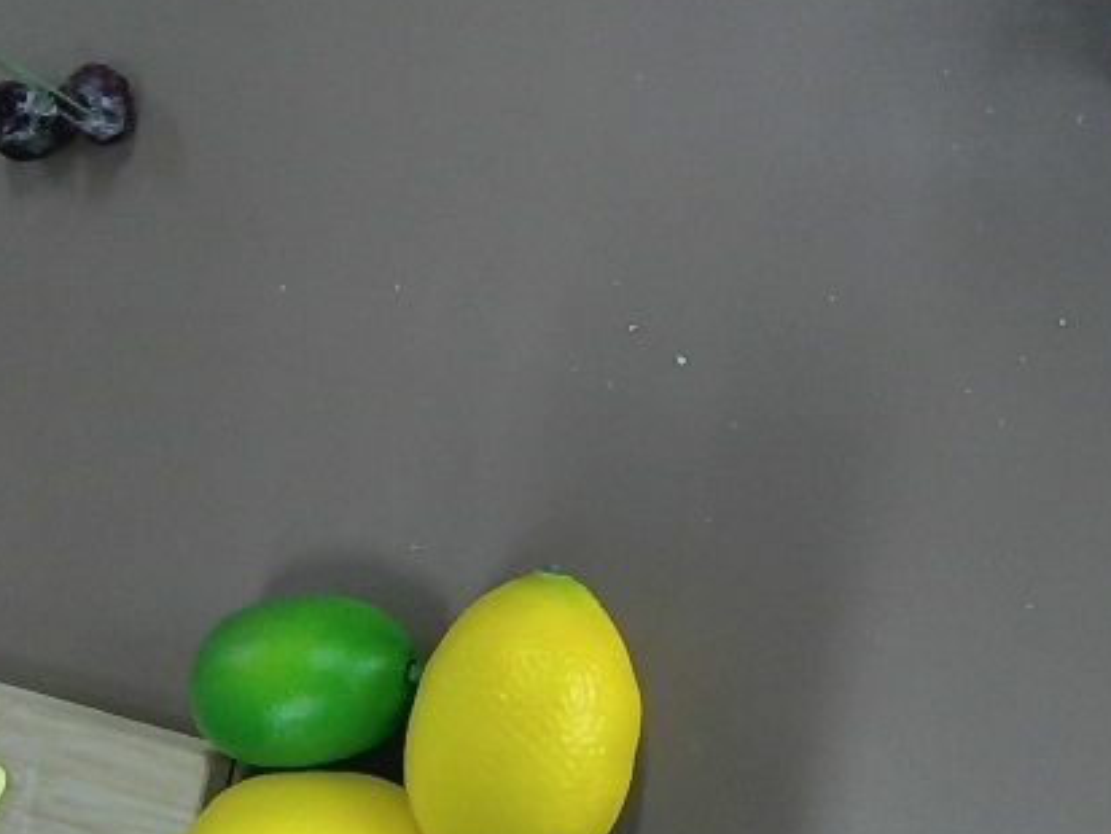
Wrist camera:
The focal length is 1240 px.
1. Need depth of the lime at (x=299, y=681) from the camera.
Somewhere near 36.7 cm.
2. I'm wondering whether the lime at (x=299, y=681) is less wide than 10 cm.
yes
